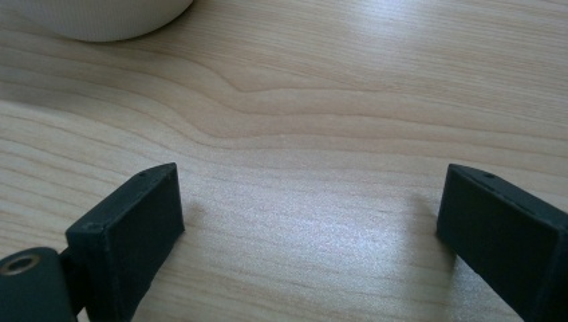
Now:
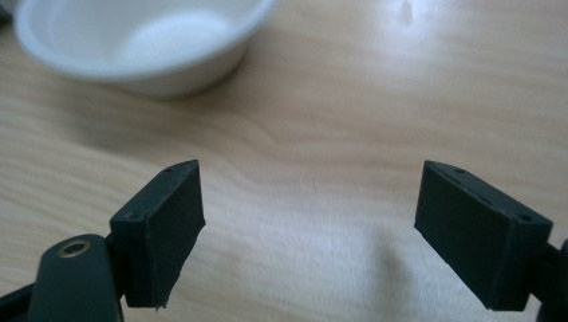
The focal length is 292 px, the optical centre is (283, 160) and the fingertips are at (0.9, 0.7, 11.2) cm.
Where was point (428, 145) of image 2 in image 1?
[410, 91]
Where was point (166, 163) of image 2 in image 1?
[104, 118]
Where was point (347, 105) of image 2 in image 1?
[318, 49]
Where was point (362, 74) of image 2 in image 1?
[336, 16]
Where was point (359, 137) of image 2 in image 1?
[332, 84]
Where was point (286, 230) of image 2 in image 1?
[246, 189]
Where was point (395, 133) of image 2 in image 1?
[373, 78]
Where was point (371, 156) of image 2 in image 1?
[346, 104]
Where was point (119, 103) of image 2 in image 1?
[46, 51]
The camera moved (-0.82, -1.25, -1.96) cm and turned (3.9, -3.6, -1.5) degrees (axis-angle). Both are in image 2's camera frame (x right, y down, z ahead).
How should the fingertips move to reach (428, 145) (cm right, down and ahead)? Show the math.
Same point in image 1: (410, 91)
Lens distortion: small
Corrected for the turn = (410, 91) rotated by (-3.9, 3.6, 1.5) degrees = (432, 114)
Disparity in y = 114 - 145 = -31 px
Pixels from centre = 114 - 160 = -46 px
Depth = (focal length * move down - pixels from centre * move ahead) / disparity = (292 * (-1.25) - (-46) * (-1.96)) / (-31) = (-365 - 90.16) / (-31) = -455.16 / (-31) = 14.7 cm
Right of the camera = (x - centre x) * depth / focal length = (428 - 283) * 14.7 / 292 = 7.3 cm
Down from the camera = (y - centre y) * depth / focal length = (145 - 160) * 14.7 / 292 = -0.8 cm
Offset = (right, down, depth) - fingertips = (7.3, -0.8, 14.7) - (0.9, 0.7, 11.2) = (6.4, -1.5, 3.5) cm
Would closing now pinch that exact spot? no
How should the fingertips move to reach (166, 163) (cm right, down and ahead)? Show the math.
Same point in image 1: (104, 118)
Lens distortion: small
Corrected for the turn = (104, 118) rotated by (-3.9, 3.6, 1.5) degrees = (130, 135)
Disparity in x = 130 - 166 = -36 px
Pixels from centre = 130 - 283 = -153 px
Depth = (focal length * move right - pixels from centre * move ahead) / disparity = (292 * (-0.82) - (-153) * (-1.96)) / (-36) = (-239.44 - 299.88) / (-36) = -539.32 / (-36) = 15.0 cm
Right of the camera = (x - centre x) * depth / focal length = (166 - 283) * 15.0 / 292 = -6.0 cm
Down from the camera = (y - centre y) * depth / focal length = (163 - 160) * 15.0 / 292 = 0.2 cm
Offset = (right, down, depth) - fingertips = (-6.0, 0.2, 15.0) - (0.9, 0.7, 11.2) = (-6.9, -0.5, 3.8) cm
Would closing now pinch that exact spot? no
